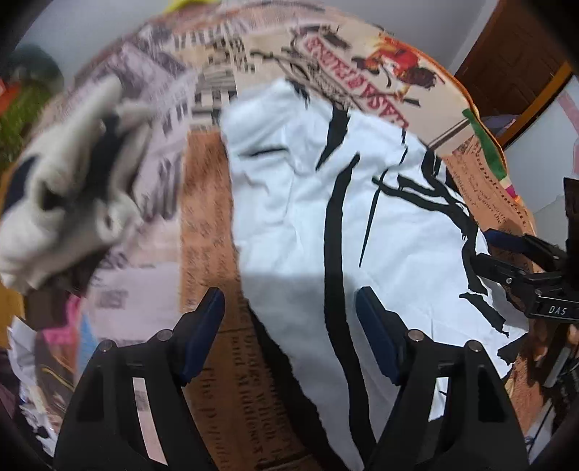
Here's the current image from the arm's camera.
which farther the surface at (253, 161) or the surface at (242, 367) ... The surface at (253, 161).
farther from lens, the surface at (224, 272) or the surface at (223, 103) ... The surface at (223, 103).
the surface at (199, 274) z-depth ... 136 millimeters.
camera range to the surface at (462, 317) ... 112 millimeters.
